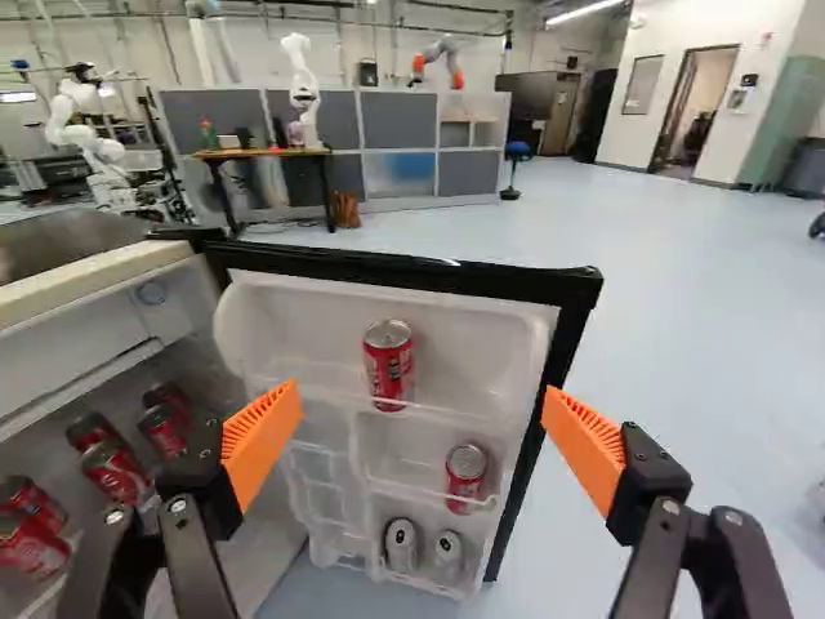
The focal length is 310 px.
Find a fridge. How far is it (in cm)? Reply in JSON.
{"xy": [103, 277], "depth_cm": 31.7}
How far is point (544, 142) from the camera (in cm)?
800.3
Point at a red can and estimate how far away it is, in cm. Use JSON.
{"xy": [388, 364], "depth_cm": 33.8}
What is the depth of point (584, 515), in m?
0.879
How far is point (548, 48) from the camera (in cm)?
738.6
